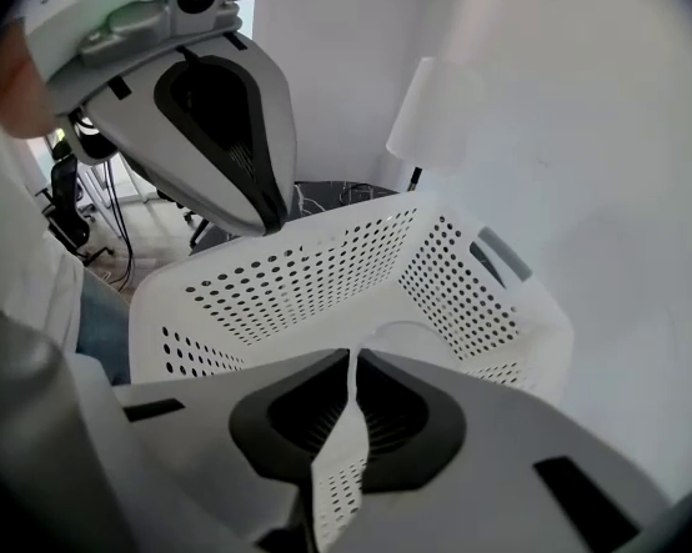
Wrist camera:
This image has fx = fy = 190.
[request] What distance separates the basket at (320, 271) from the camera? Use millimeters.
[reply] 227 mm.
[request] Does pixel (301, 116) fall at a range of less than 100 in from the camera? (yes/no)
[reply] Yes.
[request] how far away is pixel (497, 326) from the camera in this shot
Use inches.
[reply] 8.4 in.
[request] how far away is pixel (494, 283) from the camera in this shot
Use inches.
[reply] 7.9 in.
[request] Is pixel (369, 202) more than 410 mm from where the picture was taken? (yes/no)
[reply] No.
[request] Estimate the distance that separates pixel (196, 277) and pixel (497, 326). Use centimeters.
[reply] 34.7 cm.
